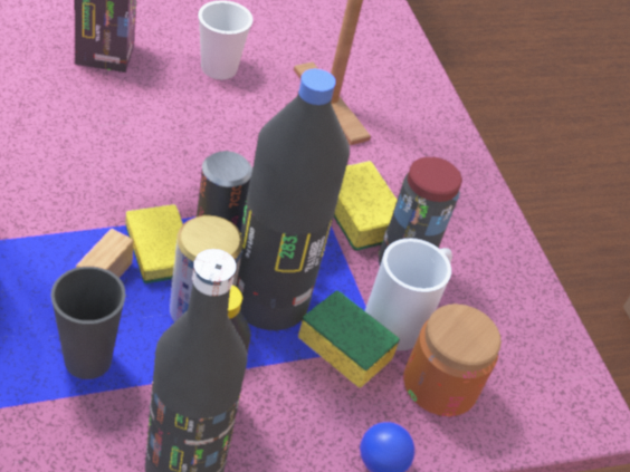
From this vantage point, how far off is the bottle at (196, 389)?
about 786 mm

Which lies at a shorter distance from the camera: the cup at (222, 44) or the jar at (452, 359)?
the jar

How far off is the bottle at (196, 389) from the cup at (222, 44)?
about 628 mm

Does point (560, 259) lie beyond 1000 mm of the camera? Return a boolean.
true

Out of point (337, 233) and point (478, 347), which one is the farther away?
point (337, 233)

What's the distance from my viewpoint to point (27, 36)?
about 1339 mm

Estimate the camera's range to point (418, 238).
about 1091 mm

